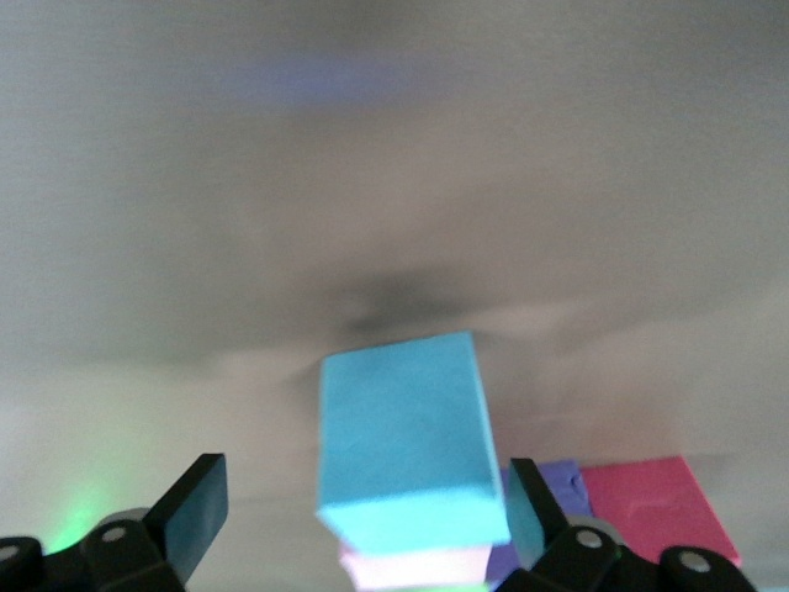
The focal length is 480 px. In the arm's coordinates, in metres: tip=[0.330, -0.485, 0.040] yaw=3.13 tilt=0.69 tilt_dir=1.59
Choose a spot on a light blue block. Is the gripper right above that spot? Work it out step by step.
Light blue block: at (409, 481)
Where the gripper would land: (368, 482)
Error right in the picture ≈ 0.014 m
Error up in the picture ≈ 0.015 m
Picture right, in the arm's axes = (cos(yaw), sin(yaw)) = (cos(3.13), sin(3.13)) = (-1.000, 0.012)
Picture up, in the arm's axes = (-sin(yaw), cos(yaw)) = (-0.012, -1.000)
Move = error right × picture right + error up × picture up = 0.014 × (-1.000, 0.012) + 0.015 × (-0.012, -1.000) = (-0.014, -0.015) m
Target = tip + move = (0.330, -0.485) + (-0.014, -0.015) = (0.316, -0.500) m
Distance to move = √((-0.014)² + (-0.015)²) = 0.021 m
Lined up (within 0.02 m)? 0.021 ≥ 0.02, so no
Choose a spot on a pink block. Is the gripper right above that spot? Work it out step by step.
Pink block: at (441, 566)
Where the gripper would land: (368, 482)
Error right in the picture ≈ 0.028 m
Error up in the picture ≈ -0.071 m
Picture right, in the arm's axes = (cos(yaw), sin(yaw)) = (cos(3.13), sin(3.13)) = (-1.000, 0.012)
Picture up, in the arm's axes = (-sin(yaw), cos(yaw)) = (-0.012, -1.000)
Move = error right × picture right + error up × picture up = 0.028 × (-1.000, 0.012) + (-0.071) × (-0.012, -1.000) = (-0.027, 0.071) m
Target = tip + move = (0.330, -0.485) + (-0.027, 0.071) = (0.303, -0.414) m
Distance to move = √((-0.027)² + 0.071²) = 0.076 m
Lined up (within 0.02 m)? 0.076 ≥ 0.02, so no
